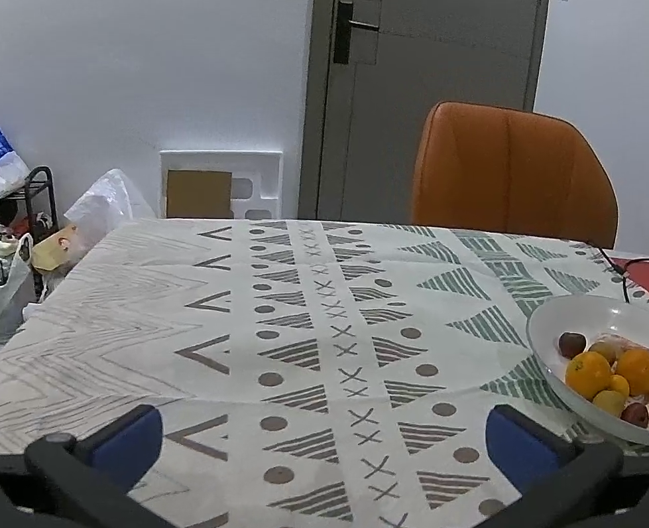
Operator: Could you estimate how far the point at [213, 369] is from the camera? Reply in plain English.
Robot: The depth is 359 mm.
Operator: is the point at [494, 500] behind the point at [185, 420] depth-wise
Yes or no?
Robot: no
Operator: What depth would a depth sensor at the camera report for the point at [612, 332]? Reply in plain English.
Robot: Somewhere near 423 mm.
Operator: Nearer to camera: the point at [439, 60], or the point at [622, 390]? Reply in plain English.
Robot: The point at [622, 390] is the nearer one.
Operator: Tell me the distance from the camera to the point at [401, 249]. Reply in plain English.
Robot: Close to 583 mm.
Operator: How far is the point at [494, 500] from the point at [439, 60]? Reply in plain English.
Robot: Looks like 1704 mm.
